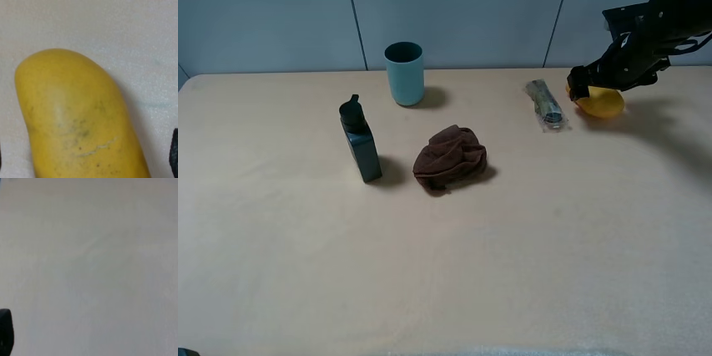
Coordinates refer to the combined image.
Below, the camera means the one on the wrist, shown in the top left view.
the spot at (x=160, y=120) depth (mm): 166
distance from camera to the spot at (x=119, y=75) (mm): 166
sensor-to-spot at (x=161, y=63) distance (mm): 173
real distance the spot at (x=119, y=75) to the spot at (x=160, y=120) (mm): 43
estimated depth of the spot at (x=54, y=12) (mm): 164
camera-to-spot at (x=98, y=6) distance (mm): 171
the spot at (x=21, y=128) camera depth (mm): 149
